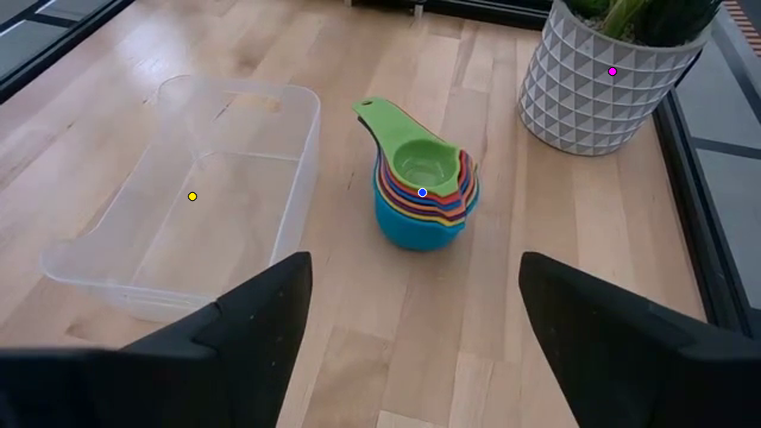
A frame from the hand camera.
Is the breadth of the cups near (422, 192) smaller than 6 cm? No.
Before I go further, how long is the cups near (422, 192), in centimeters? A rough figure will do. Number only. 11
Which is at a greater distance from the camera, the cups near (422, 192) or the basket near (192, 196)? basket
